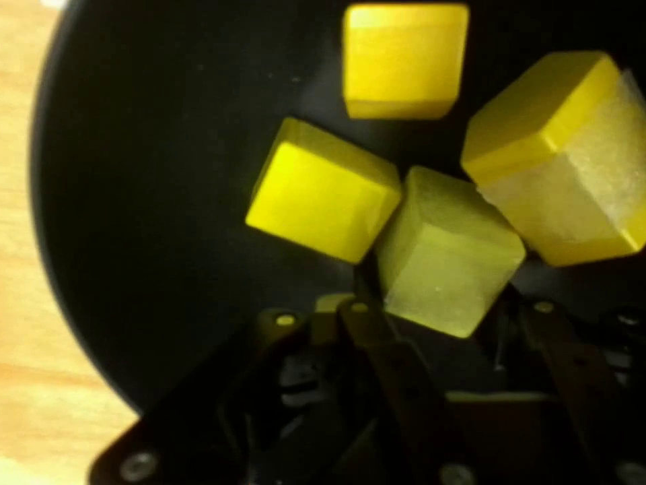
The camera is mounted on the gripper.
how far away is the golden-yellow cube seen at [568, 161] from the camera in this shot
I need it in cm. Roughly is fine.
roughly 10 centimetres
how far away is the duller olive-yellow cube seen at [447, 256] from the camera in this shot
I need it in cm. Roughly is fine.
roughly 12 centimetres
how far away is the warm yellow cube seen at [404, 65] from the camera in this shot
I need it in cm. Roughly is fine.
roughly 11 centimetres
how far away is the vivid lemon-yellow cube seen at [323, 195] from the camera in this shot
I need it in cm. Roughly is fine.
roughly 13 centimetres
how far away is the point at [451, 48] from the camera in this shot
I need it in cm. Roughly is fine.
roughly 11 centimetres
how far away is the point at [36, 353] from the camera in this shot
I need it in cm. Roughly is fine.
roughly 22 centimetres
